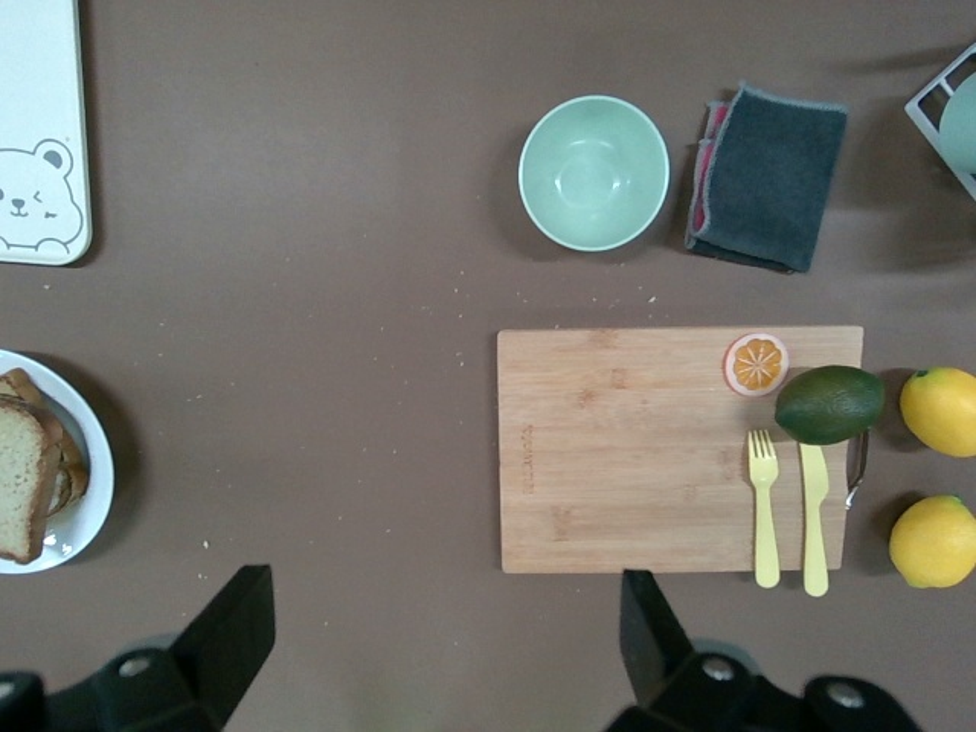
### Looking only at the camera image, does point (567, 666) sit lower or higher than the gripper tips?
Lower.

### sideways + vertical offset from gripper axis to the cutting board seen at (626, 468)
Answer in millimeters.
140mm to the right, 79mm down.

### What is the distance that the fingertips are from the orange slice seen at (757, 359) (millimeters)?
444mm.

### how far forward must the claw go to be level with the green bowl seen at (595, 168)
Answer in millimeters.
365mm.

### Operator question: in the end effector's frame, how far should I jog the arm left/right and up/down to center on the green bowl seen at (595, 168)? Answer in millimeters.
103mm to the right, 190mm up.

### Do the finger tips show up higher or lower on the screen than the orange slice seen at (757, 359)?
Lower.

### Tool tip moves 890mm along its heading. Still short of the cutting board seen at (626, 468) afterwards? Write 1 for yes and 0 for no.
0

